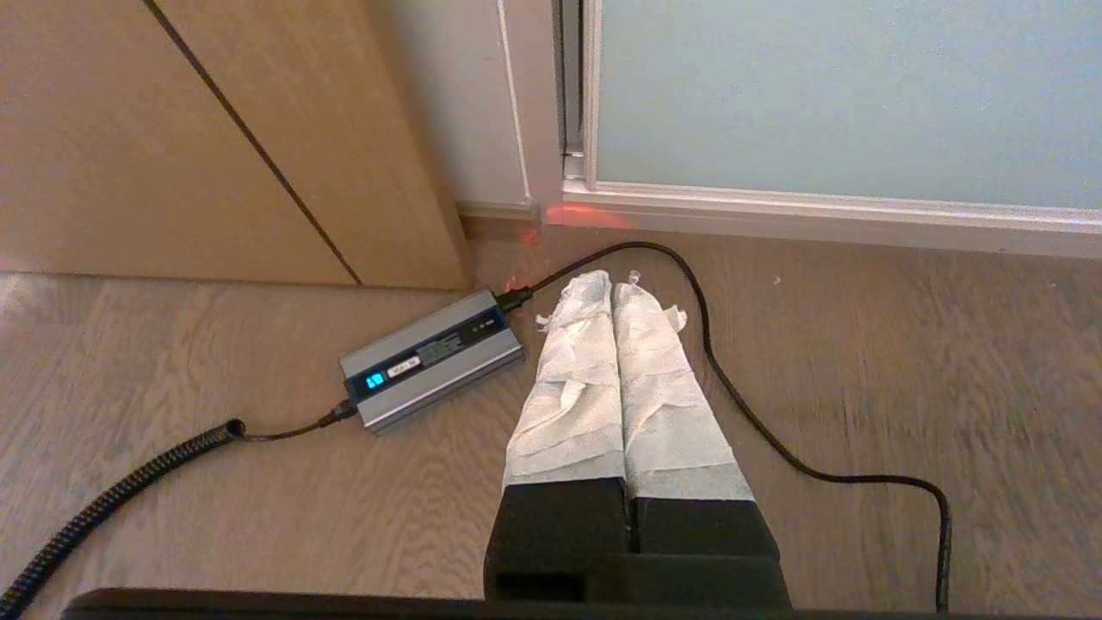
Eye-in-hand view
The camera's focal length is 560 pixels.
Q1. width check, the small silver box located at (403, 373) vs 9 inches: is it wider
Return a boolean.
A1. false

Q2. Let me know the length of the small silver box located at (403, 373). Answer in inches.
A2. 8.9 inches

